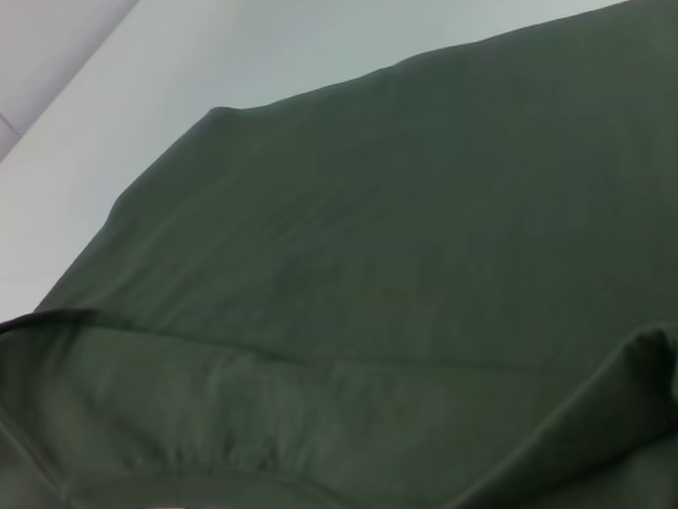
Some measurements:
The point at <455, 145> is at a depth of 47.2 cm.
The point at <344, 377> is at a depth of 38.9 cm.
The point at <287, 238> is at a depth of 49.9 cm.
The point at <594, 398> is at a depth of 26.6 cm.
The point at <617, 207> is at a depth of 36.9 cm.
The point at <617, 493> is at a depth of 27.4 cm.
